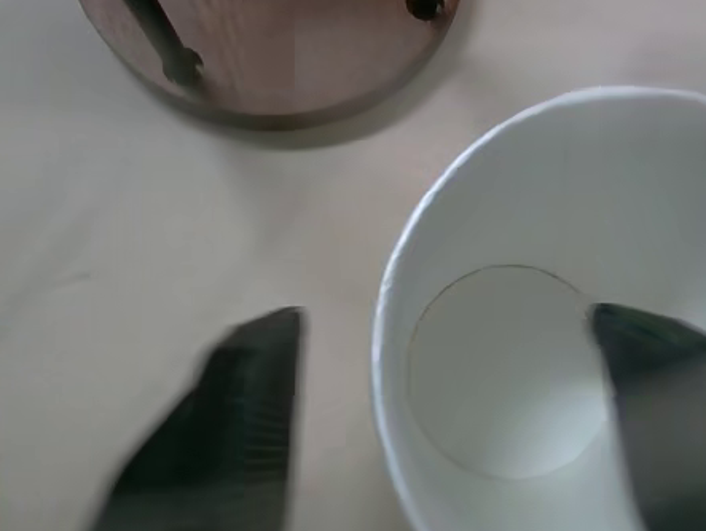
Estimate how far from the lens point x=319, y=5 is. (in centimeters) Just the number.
17.0

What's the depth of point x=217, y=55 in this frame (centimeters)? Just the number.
16.7

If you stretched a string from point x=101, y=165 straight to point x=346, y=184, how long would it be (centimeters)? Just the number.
6.5

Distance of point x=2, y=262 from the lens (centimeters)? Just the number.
16.4

